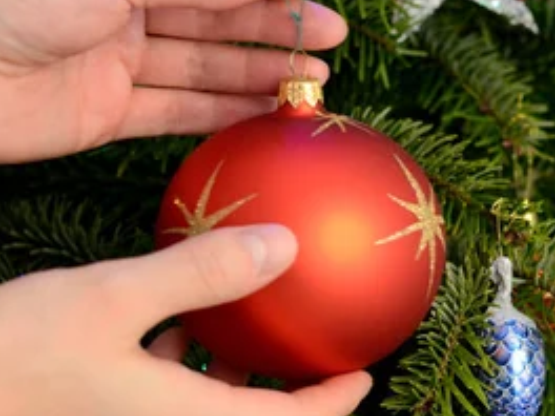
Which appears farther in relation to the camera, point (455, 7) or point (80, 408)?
point (455, 7)

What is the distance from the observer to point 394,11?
0.65 m

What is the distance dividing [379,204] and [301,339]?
6 centimetres

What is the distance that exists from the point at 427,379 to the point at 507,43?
31 cm

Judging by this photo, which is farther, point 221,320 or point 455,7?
point 455,7

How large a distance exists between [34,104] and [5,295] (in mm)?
136

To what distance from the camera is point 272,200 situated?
48 centimetres

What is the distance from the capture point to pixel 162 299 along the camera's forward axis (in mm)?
462

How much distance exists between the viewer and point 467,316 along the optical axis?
56 centimetres

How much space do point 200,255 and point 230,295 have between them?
17 mm

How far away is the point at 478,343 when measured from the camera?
21.4 inches

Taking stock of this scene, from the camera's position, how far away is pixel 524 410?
1.78 feet

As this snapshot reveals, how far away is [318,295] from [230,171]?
0.06 m

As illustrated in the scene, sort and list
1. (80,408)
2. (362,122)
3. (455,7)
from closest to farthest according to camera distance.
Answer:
(80,408) < (362,122) < (455,7)

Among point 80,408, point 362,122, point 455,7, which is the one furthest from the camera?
point 455,7

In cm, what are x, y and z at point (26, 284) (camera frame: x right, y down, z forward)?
(-9, 3, 47)

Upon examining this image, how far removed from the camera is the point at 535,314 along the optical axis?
59 centimetres

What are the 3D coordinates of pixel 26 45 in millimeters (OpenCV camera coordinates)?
(-100, -65, 546)

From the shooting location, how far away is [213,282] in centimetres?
46

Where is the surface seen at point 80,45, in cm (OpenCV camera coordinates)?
(-8, -7, 55)

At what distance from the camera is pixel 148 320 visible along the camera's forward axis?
0.46 m

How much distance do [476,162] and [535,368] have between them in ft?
0.36

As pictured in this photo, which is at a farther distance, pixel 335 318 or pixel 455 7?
pixel 455 7
